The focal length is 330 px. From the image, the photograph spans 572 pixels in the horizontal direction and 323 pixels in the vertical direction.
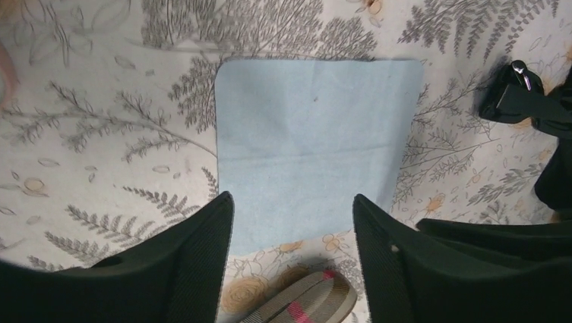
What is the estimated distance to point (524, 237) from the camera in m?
0.198

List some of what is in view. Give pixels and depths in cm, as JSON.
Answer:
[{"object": "cloth", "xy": [317, 146], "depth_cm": 21.4}]

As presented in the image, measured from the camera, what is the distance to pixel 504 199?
1.089 feet

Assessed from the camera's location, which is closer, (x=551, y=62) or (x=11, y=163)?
(x=11, y=163)

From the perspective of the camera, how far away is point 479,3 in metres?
0.205

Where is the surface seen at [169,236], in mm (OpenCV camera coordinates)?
(-34, 22, 96)

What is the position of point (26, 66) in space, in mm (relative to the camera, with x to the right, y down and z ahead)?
(-110, -41, 141)

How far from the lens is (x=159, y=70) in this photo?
0.160 meters

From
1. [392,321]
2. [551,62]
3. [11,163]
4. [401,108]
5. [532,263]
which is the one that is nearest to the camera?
[392,321]

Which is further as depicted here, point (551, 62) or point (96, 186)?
point (551, 62)

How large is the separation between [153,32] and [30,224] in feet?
0.390

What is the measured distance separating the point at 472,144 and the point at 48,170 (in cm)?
29.6

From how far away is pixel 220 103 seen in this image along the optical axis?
0.582 ft

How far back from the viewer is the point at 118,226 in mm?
192

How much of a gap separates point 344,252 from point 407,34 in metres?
0.178

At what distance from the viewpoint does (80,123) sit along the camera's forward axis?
0.159 meters

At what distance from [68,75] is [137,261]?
11.4cm

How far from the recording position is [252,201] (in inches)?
8.54
